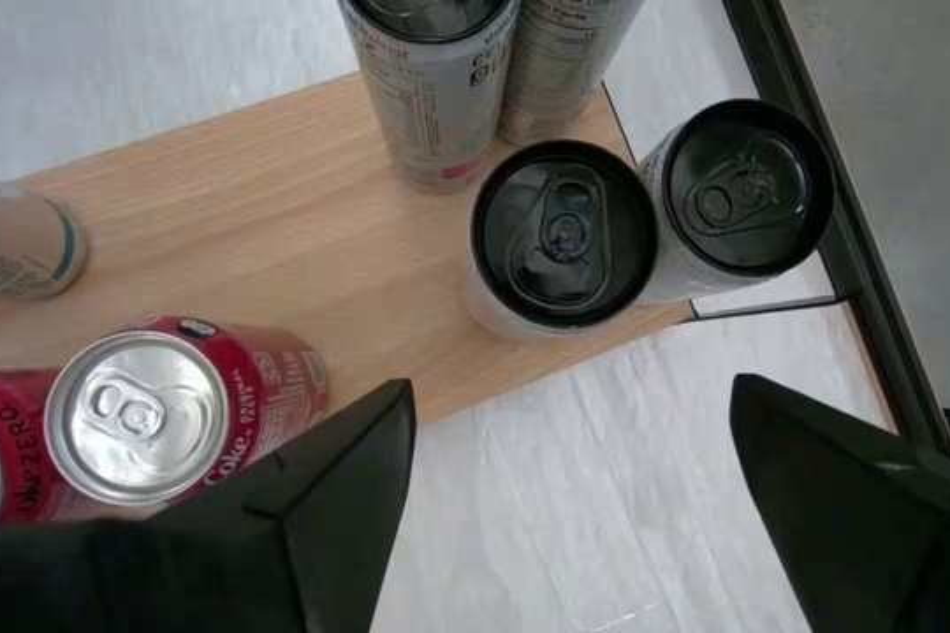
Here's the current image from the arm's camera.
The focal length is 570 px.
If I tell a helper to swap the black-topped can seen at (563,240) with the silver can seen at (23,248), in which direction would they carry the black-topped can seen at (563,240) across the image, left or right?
left

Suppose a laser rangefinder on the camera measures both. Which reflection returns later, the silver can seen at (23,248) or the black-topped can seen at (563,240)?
the silver can

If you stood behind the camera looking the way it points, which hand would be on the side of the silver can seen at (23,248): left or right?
left

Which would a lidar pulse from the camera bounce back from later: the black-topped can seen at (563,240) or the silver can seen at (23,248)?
the silver can

